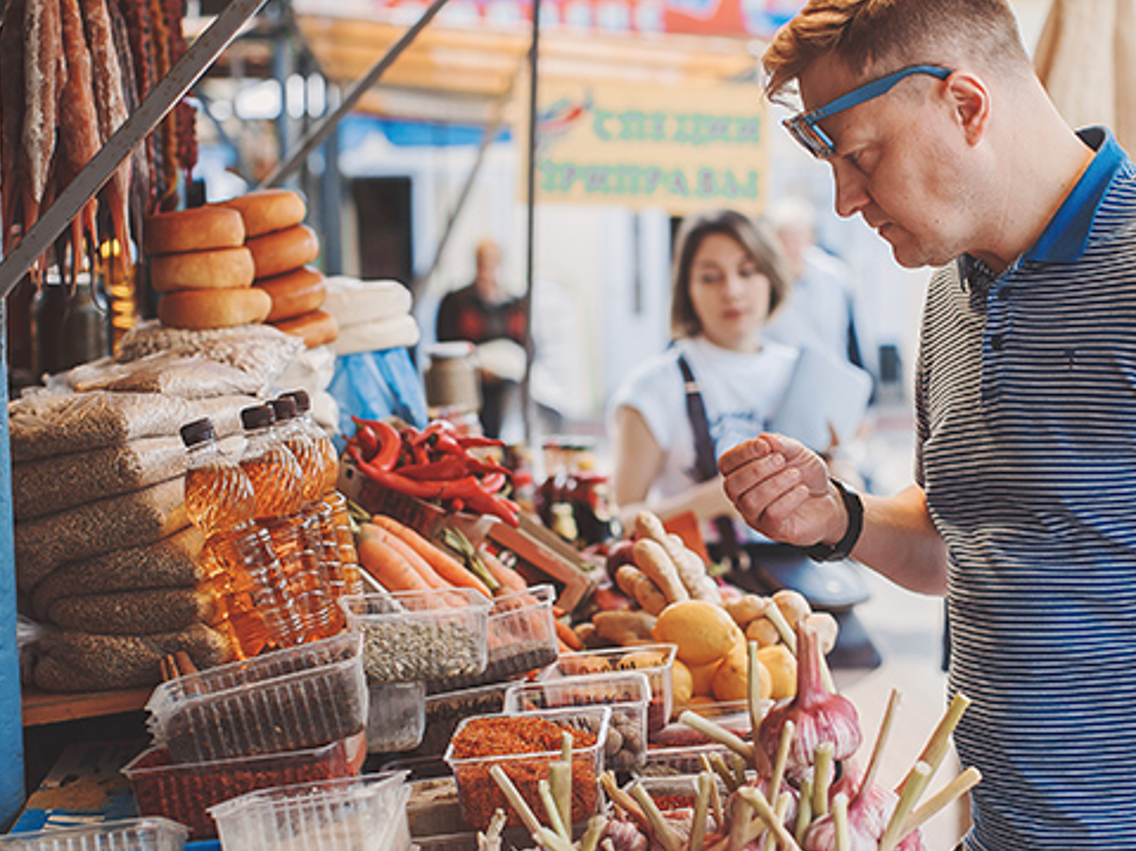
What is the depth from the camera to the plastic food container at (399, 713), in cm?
237.3
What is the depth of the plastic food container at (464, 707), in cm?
251.8
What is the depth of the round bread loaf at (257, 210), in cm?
317.6
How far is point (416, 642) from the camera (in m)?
2.40
